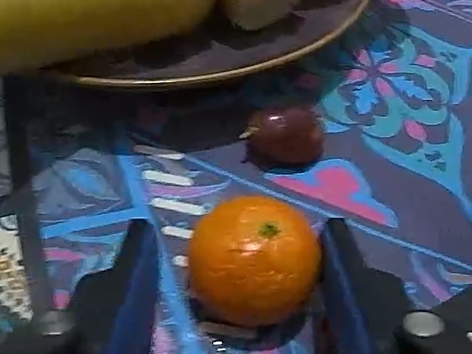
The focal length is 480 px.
> Scrolling through this picture from its lower end, which of the dark plum-like fruit at [286, 135] or the small orange at [255, 272] do you come across first?
the small orange
> If we cropped this photo down to only its left half, would the part of the brown plate at [317, 45] still be in it?
no
